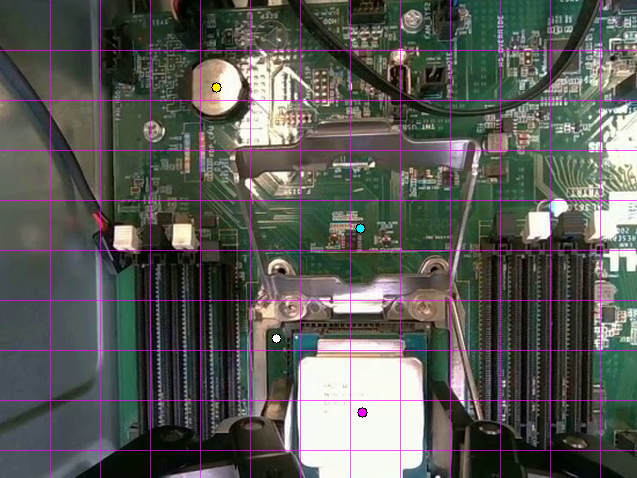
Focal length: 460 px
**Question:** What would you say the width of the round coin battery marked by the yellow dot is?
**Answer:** approximately 2 cm

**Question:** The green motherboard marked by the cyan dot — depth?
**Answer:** approximately 16 cm

